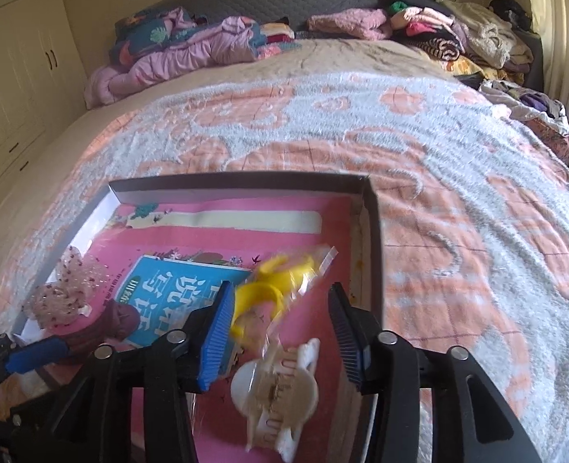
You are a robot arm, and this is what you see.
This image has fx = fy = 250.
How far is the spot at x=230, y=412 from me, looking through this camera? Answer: Around 11.9cm
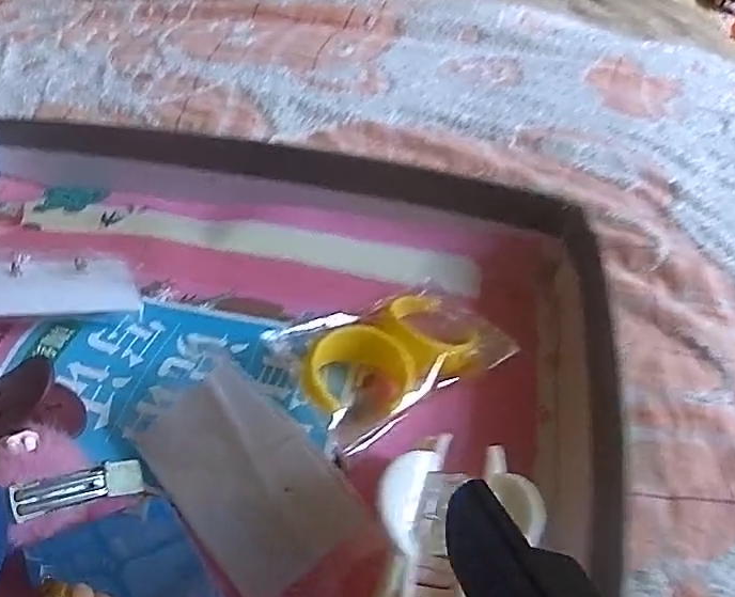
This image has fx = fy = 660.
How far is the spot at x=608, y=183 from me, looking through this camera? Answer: Around 36.4cm
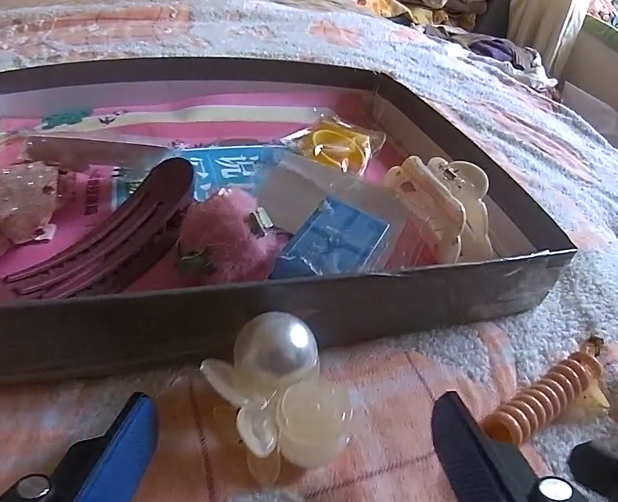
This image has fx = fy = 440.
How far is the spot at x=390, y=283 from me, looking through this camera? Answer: Around 14.1cm
